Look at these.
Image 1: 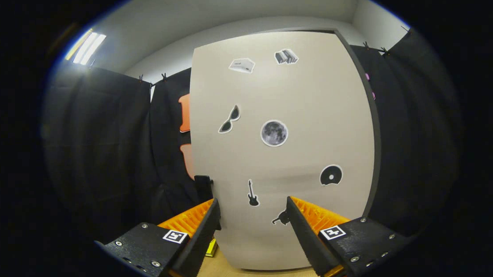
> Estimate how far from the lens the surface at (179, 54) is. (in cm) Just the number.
106.1
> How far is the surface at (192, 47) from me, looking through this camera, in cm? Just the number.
105.5
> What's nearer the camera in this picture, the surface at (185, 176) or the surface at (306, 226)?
surface at (306, 226)
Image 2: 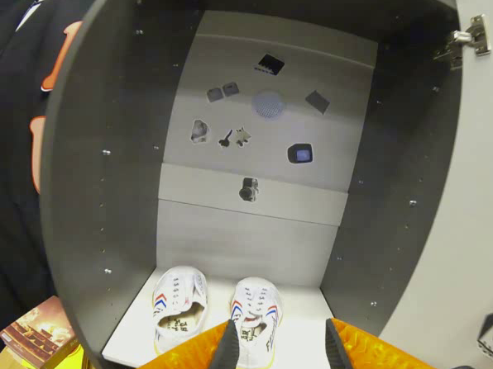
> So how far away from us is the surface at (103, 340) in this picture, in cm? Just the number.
24.8
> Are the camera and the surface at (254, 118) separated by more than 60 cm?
no
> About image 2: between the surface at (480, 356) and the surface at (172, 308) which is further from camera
surface at (172, 308)
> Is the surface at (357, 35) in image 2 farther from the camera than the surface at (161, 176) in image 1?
no
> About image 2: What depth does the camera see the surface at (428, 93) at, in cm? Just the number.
25.3
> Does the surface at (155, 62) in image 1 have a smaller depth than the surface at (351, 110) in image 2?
no
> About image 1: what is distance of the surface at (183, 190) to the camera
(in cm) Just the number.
80.0
